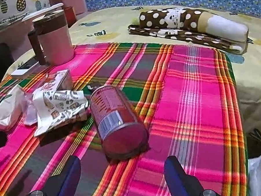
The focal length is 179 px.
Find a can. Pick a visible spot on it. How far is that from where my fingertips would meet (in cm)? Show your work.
Where the fingertips would meet: pixel (120, 165), depth ≈ 12.9 cm
Can: pixel (118, 122), depth ≈ 17.1 cm
Forward = object depth - fingertip depth = 17.1 - 12.9 = 4.2 cm
Right of the fingertips ≈ -0.3 cm
Down from the fingertips ≈ -3.1 cm
Total distance = √(forward² + right² + down²) = √(4.2² + (-0.3)² + (-3.1)²) = 5.2 cm
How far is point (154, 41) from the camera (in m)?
0.643
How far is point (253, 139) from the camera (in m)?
0.450
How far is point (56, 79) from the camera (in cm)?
29.9
